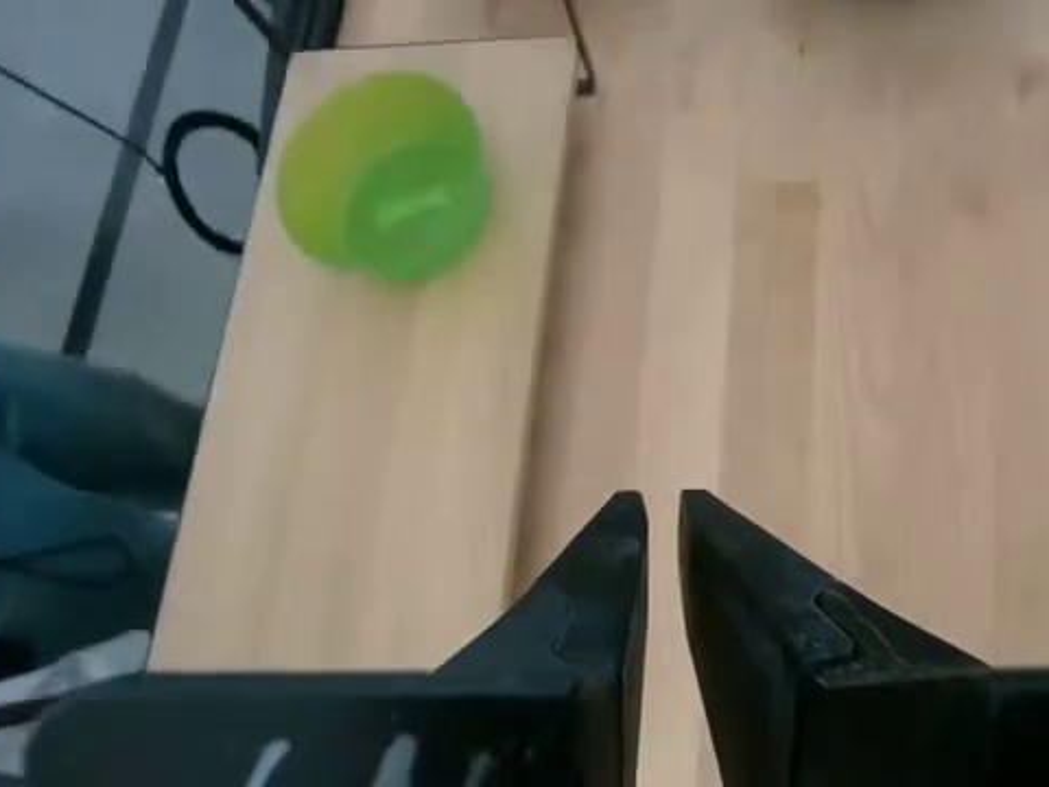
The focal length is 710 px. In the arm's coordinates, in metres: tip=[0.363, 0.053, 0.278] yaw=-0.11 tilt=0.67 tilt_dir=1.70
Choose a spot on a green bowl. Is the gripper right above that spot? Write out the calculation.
Green bowl: pixel (385, 173)
Spot straight below the gripper: (724, 590)
Error right in the picture ≈ -0.188 m
Error up in the picture ≈ 0.241 m
Picture right, in the arm's axes = (cos(yaw), sin(yaw)) = (cos(-0.11), sin(-0.11)) = (0.994, -0.110)
Picture up, in the arm's axes = (-sin(yaw), cos(yaw)) = (0.110, 0.994)
Move = error right × picture right + error up × picture up = -0.188 × (0.994, -0.110) + 0.241 × (0.110, 0.994) = (-0.160, 0.260) m
New position = tip + move = (0.363, 0.053) + (-0.160, 0.260) = (0.203, 0.313) m
Distance to move = √((-0.160)² + 0.260²) = 0.305 m
Lined up (within 0.02 m)? 0.305 ≥ 0.02, so no
